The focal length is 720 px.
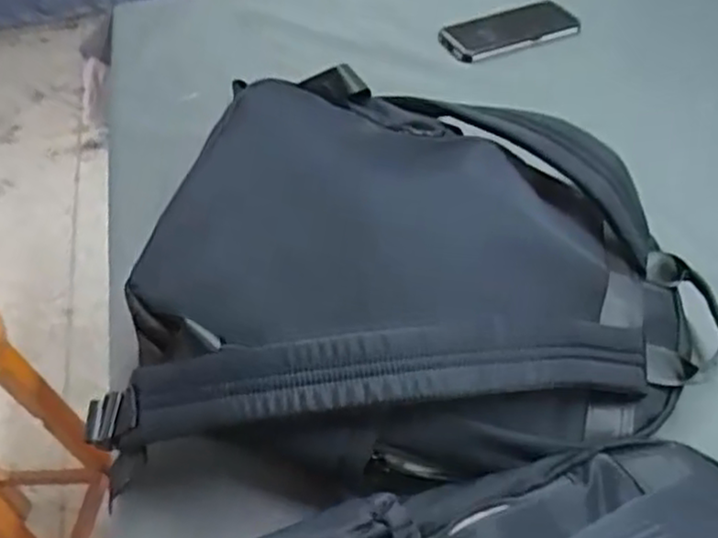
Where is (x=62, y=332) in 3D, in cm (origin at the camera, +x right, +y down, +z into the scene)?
(-84.2, 18.2, 206.8)

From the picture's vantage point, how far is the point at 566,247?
0.518 metres

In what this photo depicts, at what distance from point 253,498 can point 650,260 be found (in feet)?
1.115

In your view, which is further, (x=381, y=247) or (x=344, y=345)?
(x=381, y=247)

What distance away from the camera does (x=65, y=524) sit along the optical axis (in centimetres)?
153.7

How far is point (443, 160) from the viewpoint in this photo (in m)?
0.562

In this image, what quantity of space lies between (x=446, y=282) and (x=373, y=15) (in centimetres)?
65.4

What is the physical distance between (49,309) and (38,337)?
0.086 m

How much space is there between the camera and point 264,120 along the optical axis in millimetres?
592

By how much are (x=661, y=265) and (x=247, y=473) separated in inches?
13.50

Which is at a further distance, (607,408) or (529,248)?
(529,248)

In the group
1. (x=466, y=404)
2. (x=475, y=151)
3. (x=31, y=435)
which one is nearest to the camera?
(x=466, y=404)

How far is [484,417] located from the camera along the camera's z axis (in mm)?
431

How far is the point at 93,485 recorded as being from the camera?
134.5cm

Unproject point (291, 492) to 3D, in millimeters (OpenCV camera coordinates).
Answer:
(-46, 152, 482)

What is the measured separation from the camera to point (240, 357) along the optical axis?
421mm

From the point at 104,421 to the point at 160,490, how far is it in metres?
0.078

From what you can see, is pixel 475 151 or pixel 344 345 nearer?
pixel 344 345

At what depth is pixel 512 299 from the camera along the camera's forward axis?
458mm

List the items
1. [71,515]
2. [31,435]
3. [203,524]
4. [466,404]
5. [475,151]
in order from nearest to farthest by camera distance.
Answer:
[466,404] < [203,524] < [475,151] < [31,435] < [71,515]

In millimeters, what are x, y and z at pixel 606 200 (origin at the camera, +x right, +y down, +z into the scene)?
(202, -56, 578)

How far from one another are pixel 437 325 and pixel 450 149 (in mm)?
195

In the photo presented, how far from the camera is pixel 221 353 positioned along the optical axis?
1.390ft
